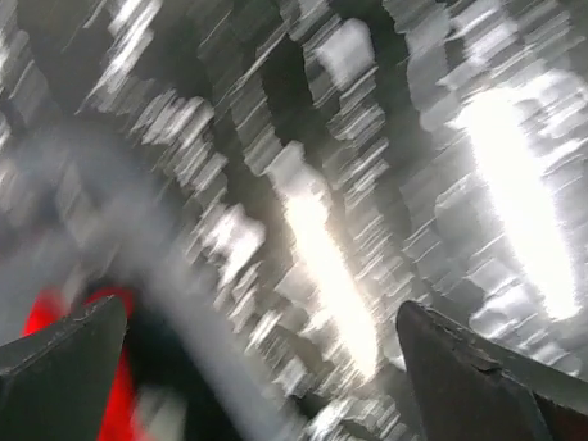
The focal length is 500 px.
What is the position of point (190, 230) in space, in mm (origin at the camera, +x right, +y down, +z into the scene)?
(-67, 6, 320)

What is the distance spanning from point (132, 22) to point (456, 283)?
0.813 feet

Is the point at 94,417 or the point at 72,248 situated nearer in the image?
the point at 94,417

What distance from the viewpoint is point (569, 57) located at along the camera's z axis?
269mm

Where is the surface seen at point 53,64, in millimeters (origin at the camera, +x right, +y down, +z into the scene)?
(-150, -98, 308)

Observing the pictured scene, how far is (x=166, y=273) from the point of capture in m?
0.329

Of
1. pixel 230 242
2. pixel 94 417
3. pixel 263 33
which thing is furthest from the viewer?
pixel 230 242

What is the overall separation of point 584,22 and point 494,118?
2.40 inches

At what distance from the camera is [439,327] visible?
120mm

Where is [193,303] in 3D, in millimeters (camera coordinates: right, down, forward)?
(-68, 56, 331)

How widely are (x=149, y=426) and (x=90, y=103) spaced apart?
19.9cm

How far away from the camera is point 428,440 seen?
0.125 metres

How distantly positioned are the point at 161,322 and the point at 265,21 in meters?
0.204

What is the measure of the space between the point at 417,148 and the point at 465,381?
8.03 inches

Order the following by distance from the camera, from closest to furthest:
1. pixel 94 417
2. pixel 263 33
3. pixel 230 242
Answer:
pixel 94 417, pixel 263 33, pixel 230 242

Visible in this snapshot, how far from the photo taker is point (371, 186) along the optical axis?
0.978ft

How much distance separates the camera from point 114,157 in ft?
1.038

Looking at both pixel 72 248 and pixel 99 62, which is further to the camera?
pixel 72 248

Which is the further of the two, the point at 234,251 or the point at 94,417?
the point at 234,251

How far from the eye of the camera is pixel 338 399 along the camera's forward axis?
334mm

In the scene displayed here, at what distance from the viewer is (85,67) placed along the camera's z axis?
1.003ft

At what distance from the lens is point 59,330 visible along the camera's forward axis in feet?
0.349

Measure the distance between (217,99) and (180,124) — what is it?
1.12 inches
